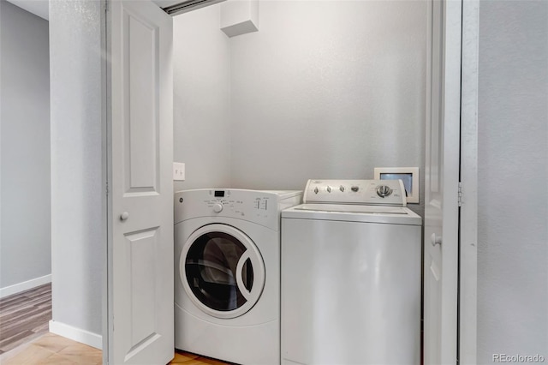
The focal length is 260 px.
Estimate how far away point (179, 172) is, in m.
1.771
